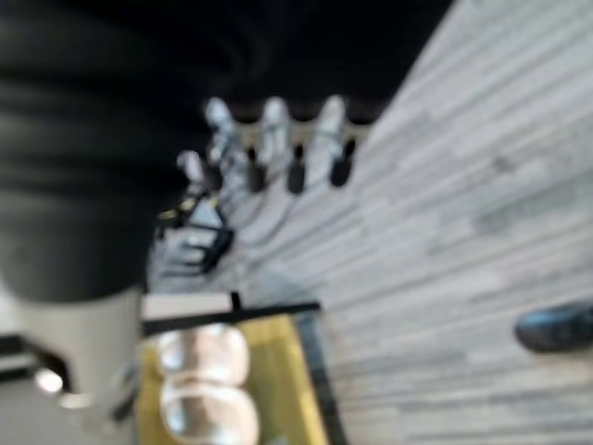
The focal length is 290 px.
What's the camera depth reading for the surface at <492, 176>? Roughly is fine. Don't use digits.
fifty-three centimetres
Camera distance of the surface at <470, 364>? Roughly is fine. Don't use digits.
fifty-three centimetres
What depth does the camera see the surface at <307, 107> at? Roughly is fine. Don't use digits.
nine centimetres
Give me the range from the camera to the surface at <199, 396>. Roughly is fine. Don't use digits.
fifty-one centimetres
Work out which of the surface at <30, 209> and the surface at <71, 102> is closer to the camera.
the surface at <71, 102>
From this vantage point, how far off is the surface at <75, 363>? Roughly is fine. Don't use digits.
thirteen centimetres
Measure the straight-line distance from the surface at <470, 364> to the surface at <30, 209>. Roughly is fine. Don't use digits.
sixty-five centimetres
